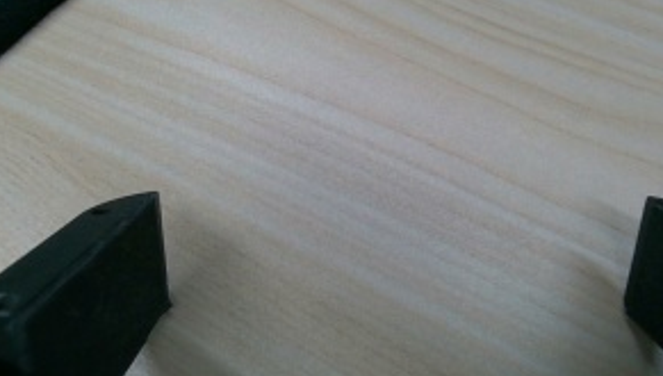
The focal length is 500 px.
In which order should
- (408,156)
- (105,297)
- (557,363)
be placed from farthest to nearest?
(408,156) → (557,363) → (105,297)

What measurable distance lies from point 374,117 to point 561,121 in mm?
44

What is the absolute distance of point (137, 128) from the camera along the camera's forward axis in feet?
0.38

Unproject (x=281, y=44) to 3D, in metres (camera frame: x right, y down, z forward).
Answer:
(-0.013, -0.037, 0.127)

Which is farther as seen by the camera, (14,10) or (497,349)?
(14,10)

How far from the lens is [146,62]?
0.13 meters

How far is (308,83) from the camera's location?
0.398 feet

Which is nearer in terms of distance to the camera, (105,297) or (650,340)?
(105,297)

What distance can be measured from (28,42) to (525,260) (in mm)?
133

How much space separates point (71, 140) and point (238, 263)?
0.167 feet

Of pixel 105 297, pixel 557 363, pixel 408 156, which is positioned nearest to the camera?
pixel 105 297

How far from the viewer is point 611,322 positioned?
94 mm

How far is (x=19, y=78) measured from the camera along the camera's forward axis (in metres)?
0.12

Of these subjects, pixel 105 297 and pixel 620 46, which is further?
pixel 620 46

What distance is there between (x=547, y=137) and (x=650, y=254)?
0.04 metres

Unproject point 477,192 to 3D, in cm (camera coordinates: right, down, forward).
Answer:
(3.2, 0.1, 10.7)

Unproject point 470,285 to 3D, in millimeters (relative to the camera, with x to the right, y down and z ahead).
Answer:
(28, 19, 98)

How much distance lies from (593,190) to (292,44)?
80mm

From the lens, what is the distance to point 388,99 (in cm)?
11.9

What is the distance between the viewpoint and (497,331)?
9.4 cm

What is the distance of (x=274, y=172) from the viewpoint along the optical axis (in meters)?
0.11

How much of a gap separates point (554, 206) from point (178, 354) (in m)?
0.08

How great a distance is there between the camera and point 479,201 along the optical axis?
0.349 feet
